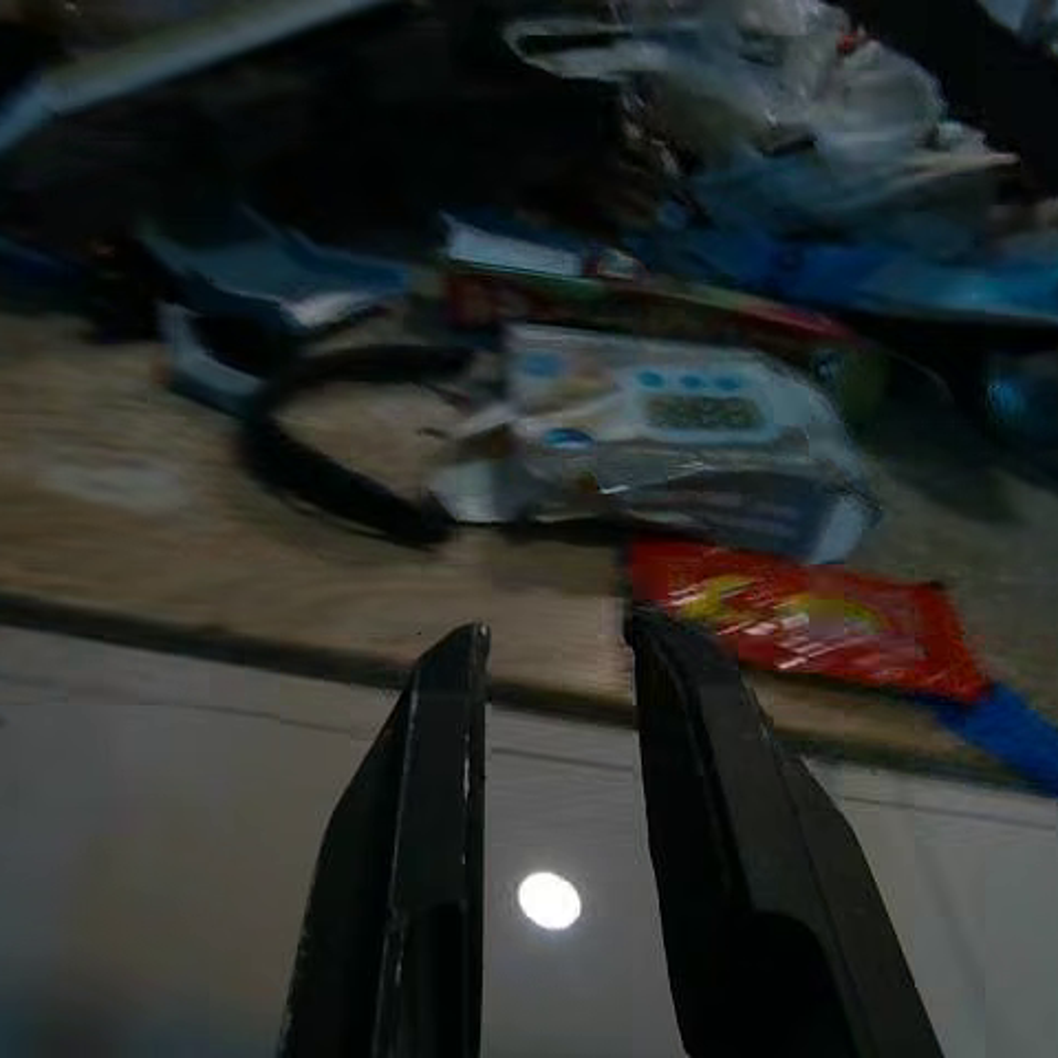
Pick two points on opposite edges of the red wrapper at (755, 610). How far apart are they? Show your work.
Physical span ≈ 7.1 cm
Edge pixels: (633, 589), (966, 647)
Span in pixels = √((966 − 633)² + (647 − 589)²) = 338 px
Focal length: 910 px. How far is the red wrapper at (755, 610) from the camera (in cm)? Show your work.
Distance = focal length × physical span ÷ span in pixels = 910 × 7.1 ÷ 338 = 19.1 cm
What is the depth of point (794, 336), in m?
0.258
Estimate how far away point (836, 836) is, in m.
0.073
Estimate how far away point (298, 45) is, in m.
0.273
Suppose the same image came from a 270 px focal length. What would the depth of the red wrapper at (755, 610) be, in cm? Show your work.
Distance = focal length × physical span ÷ span in pixels = 270 × 7.1 ÷ 338 = 5.7 cm
